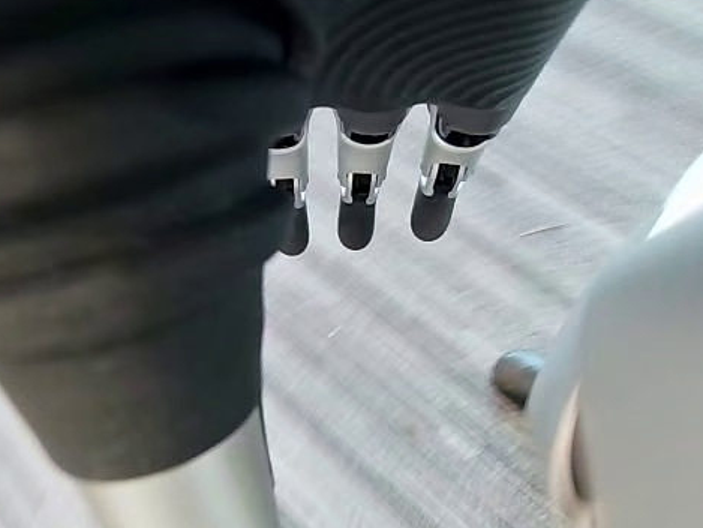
### Along the viewing direction, how far away is the spot at pixel (x=195, y=383)? In m, please.
The depth is 0.061 meters.

### Along the viewing direction, how far away is the spot at pixel (x=243, y=365)? In m, please.
The depth is 0.068 meters.

### Along the viewing direction, how far away is the spot at pixel (x=315, y=387)? In m, please.
The depth is 0.574 meters.

### Along the viewing direction, how far away is the spot at pixel (x=239, y=183)? In m, please.
The depth is 0.060 meters.

### Along the viewing direction, how far away is the spot at pixel (x=141, y=513)? In m, please.
The depth is 0.060 meters.

### Along the viewing direction, how far away is the spot at pixel (x=110, y=333)? In m, please.
The depth is 0.054 meters.

